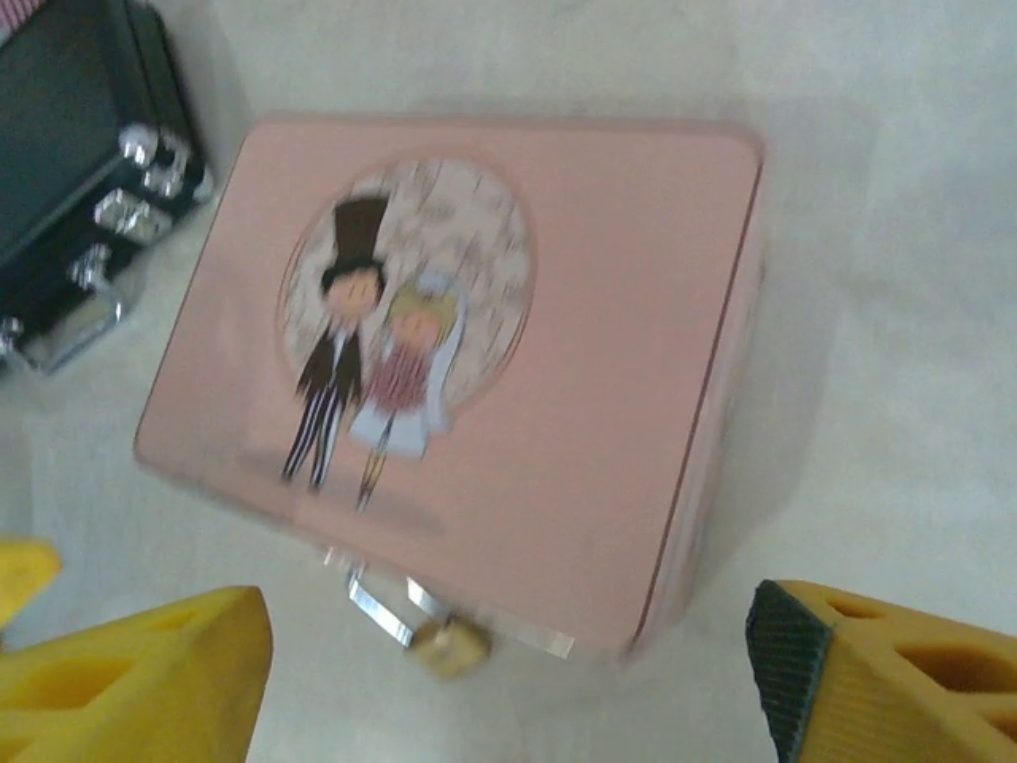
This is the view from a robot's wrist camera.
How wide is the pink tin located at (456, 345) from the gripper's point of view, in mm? Around 173mm.
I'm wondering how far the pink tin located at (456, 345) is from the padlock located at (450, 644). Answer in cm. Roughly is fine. Around 14cm.
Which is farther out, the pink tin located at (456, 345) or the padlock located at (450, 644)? The padlock.
